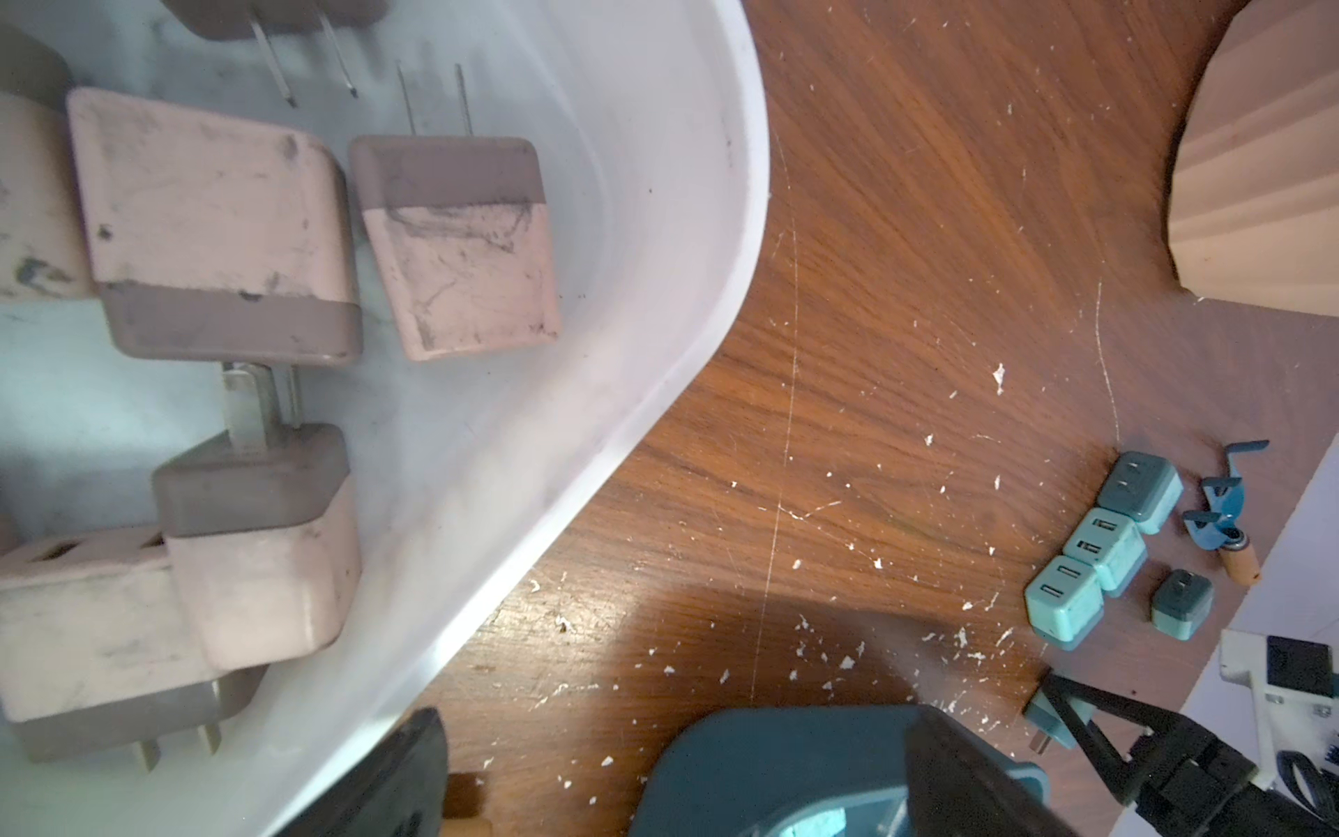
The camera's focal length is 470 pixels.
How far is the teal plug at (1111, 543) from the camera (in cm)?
30.0
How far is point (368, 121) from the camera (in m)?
0.120
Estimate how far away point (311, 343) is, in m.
0.104
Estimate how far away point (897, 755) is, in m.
0.219
